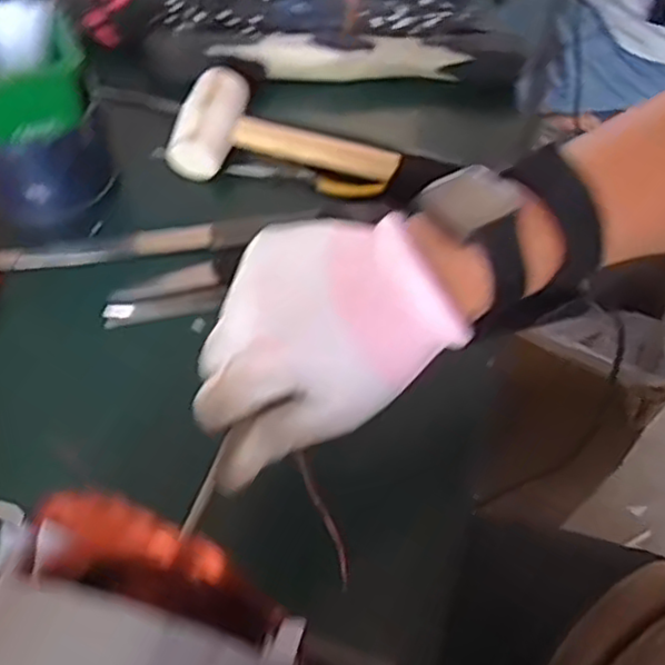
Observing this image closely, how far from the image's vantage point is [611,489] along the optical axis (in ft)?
4.23

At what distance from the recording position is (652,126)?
1.171 feet

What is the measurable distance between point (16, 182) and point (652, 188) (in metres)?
0.44

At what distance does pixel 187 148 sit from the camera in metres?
0.57

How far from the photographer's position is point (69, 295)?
2.123 ft

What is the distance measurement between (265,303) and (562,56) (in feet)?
2.97

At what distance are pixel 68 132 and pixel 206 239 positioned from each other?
118 millimetres

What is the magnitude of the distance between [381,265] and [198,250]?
0.858 feet

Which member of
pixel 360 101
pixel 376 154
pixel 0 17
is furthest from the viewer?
pixel 360 101

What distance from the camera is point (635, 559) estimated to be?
0.59 m

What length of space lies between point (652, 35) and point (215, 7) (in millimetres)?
654

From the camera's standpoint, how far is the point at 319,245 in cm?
33.8

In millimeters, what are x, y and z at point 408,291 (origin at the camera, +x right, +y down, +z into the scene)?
(32, -17, 316)

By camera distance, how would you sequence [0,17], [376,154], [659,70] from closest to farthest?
1. [0,17]
2. [376,154]
3. [659,70]

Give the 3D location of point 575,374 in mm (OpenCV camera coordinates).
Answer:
(299, 51, 911)

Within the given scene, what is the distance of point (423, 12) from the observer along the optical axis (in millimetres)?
678

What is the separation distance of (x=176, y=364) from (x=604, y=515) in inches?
35.31

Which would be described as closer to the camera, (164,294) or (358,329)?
(358,329)

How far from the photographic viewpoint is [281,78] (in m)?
0.65

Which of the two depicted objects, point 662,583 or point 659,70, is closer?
point 662,583

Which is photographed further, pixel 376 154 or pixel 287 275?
pixel 376 154

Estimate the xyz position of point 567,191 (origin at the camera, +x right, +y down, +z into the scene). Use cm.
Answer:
(10.7, -6.4, 33.9)

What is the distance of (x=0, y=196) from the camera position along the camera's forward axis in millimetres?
549
